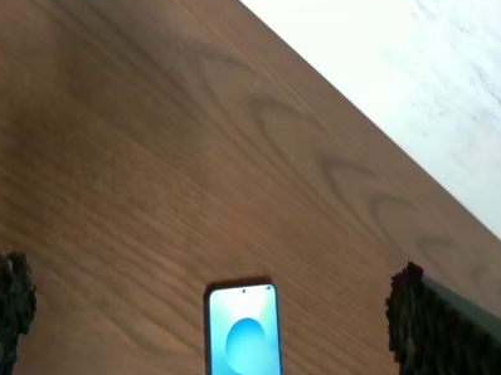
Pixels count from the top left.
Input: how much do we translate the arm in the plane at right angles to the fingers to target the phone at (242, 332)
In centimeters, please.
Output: right by 2.8, down by 22.6
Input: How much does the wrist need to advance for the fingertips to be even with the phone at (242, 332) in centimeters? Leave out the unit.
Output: 17.6
